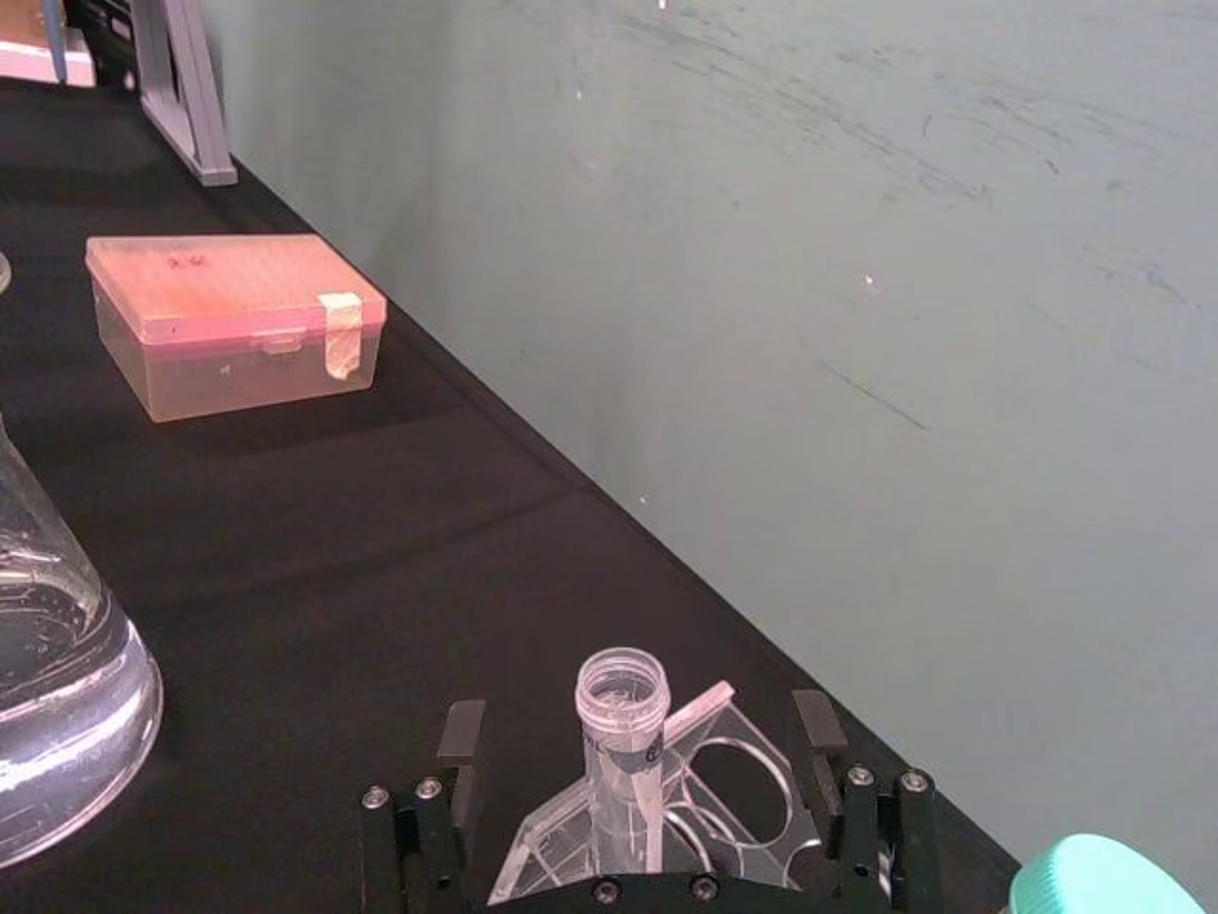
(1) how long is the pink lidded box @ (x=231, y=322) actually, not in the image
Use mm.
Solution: 137
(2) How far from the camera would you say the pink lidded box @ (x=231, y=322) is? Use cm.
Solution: 33.8
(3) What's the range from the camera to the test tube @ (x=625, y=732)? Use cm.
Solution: 14.2
